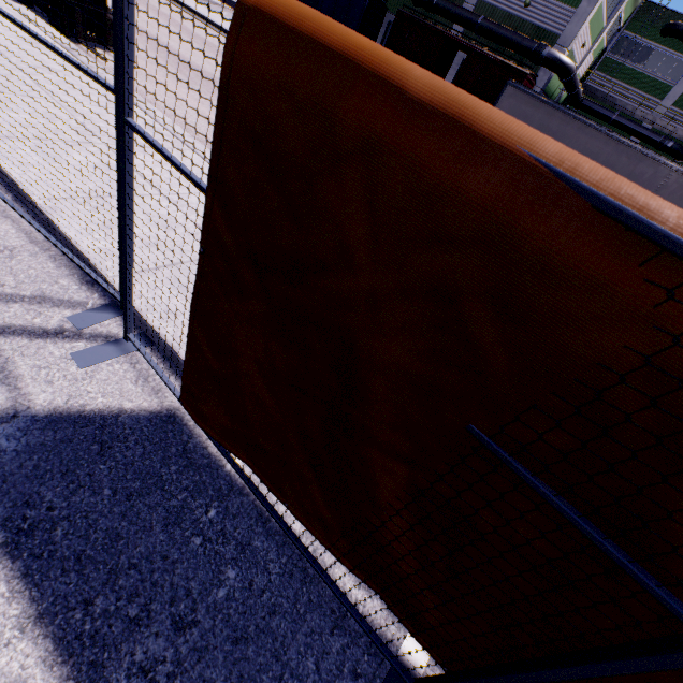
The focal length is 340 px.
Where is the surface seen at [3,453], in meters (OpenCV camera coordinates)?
(-1.85, 0.62, 1.90)

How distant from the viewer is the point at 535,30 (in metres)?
25.2

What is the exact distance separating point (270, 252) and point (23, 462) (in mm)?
1911

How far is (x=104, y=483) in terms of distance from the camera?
1.98 meters

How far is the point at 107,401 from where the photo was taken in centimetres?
231

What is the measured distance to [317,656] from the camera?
180 centimetres

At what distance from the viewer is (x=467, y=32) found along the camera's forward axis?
90.3 feet

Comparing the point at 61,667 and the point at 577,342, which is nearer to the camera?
the point at 577,342

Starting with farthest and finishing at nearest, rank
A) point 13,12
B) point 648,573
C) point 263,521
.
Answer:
1. point 13,12
2. point 263,521
3. point 648,573

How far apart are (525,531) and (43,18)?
42.9 ft

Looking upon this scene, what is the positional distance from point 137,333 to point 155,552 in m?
1.64

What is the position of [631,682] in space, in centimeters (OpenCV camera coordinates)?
(94, 111, 111)

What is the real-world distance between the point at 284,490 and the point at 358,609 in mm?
881

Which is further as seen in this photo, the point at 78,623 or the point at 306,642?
the point at 306,642

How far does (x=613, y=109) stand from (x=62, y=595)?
51.6m

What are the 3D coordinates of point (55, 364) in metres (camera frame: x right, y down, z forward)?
(-1.95, 0.16, 2.35)

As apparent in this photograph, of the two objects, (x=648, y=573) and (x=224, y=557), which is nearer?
(x=648, y=573)

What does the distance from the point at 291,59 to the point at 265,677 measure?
2.52 metres

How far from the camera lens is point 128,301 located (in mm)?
2426

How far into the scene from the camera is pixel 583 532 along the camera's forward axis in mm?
963

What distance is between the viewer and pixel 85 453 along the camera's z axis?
2.05m

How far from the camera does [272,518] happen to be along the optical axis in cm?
219

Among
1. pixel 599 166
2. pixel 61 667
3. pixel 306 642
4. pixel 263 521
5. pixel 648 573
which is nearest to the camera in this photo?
pixel 599 166
